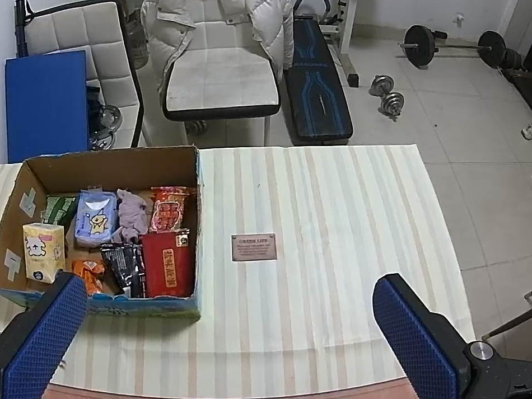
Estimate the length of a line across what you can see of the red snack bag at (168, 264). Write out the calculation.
Real span ≈ 7.8 cm
Opposite edges: (144, 267), (193, 262)
Apparent span = √((193 - 144)² + (267 - 262)²) = 49 px
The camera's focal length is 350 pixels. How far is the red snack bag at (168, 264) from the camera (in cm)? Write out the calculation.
Distance = focal length · real span / apparent span = 350 · 7.8 / 49 = 55.7 cm
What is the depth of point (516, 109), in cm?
169.0
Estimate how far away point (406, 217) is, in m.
0.593
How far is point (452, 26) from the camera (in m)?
1.974
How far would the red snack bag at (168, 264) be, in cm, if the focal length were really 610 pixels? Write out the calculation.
Distance = focal length · real span / apparent span = 610 · 7.8 / 49 = 97.1 cm
